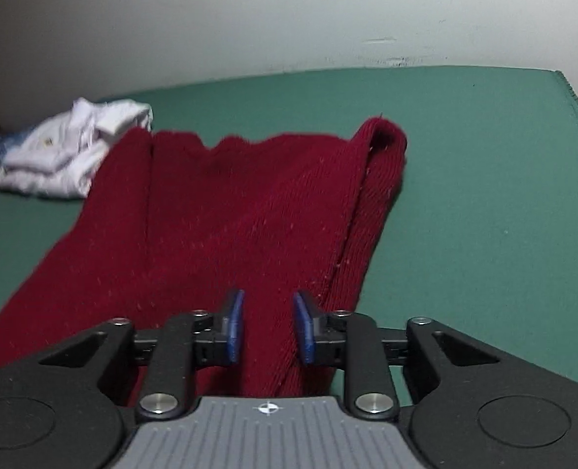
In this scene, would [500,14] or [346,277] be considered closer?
[346,277]

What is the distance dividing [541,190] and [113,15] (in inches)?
22.02

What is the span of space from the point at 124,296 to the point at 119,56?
1.497ft

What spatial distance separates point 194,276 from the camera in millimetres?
185

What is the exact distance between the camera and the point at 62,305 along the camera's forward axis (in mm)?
200

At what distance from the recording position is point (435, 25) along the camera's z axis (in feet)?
1.049

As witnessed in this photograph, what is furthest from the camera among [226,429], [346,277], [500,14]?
[500,14]

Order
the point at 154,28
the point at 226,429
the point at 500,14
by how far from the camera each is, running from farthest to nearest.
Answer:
the point at 154,28 → the point at 500,14 → the point at 226,429

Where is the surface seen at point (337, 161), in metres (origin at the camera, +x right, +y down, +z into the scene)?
(0.028, -0.042, 0.207)

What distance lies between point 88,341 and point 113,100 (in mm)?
591

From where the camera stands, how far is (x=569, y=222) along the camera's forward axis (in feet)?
0.613

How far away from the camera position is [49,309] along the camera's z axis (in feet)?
0.657

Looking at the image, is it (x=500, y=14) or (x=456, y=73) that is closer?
(x=500, y=14)

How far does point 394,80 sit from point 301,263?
0.945 ft

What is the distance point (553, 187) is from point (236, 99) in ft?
1.229

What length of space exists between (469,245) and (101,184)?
0.295 meters

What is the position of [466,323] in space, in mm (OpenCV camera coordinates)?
(92, 46, 170)

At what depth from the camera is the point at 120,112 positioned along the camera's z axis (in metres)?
0.356

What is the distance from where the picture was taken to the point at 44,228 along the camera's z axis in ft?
1.122

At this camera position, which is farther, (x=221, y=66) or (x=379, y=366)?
(x=221, y=66)

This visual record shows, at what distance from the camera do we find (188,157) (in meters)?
0.312

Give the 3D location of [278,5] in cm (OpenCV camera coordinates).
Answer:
(-1.0, -26.0, 35.9)

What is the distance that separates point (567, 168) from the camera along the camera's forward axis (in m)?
0.216
